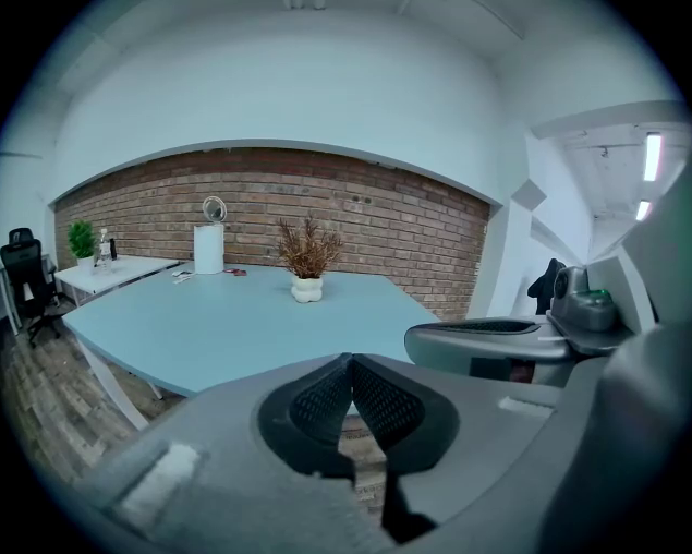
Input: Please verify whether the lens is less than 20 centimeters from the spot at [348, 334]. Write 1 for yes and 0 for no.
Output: 0
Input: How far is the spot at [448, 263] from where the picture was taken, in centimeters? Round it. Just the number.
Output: 108
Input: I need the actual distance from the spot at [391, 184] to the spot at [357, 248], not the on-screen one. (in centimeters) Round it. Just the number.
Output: 43
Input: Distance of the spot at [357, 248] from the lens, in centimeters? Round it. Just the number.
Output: 95
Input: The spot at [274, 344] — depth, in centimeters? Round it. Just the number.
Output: 30
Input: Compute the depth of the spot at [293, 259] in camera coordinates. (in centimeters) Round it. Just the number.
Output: 45
